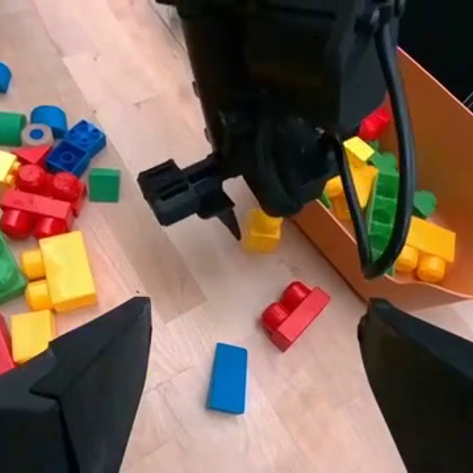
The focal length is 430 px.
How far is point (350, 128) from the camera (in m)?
0.228
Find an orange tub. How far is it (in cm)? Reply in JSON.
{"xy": [469, 166], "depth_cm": 43.4}
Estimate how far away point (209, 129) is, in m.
0.305
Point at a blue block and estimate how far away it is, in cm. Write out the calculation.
Position in the image: (226, 392)
Endpoints: (224, 411), (235, 346)
Size in pixels = √((235 - 224)² + (411 - 346)²) = 66 px
Real size ≈ 5.6 cm
Depth = focal length · real size / size in pixels = 430 · 5.6 / 66 = 36.5 cm
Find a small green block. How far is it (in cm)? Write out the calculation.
Position in the image: (104, 178)
Endpoints: (104, 168), (104, 201)
Size in pixels = 201 - 168 = 33 px
Real size ≈ 3.4 cm
Depth = focal length · real size / size in pixels = 430 · 3.4 / 33 = 44.3 cm
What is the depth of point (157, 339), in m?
0.394
